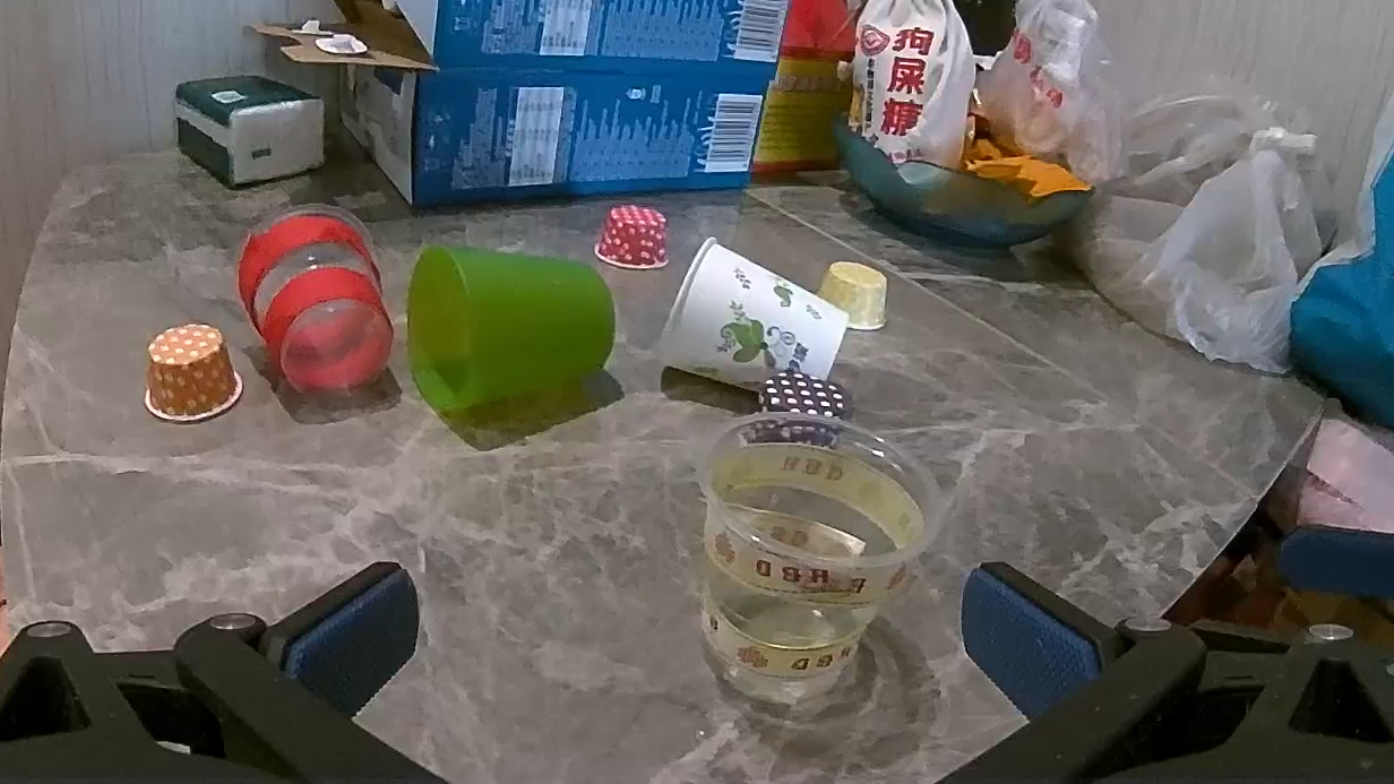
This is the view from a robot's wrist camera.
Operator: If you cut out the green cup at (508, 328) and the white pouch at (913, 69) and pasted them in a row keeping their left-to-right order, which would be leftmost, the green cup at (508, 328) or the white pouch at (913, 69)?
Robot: The green cup
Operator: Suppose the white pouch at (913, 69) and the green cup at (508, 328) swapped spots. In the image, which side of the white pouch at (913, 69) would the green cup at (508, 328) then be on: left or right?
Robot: Right
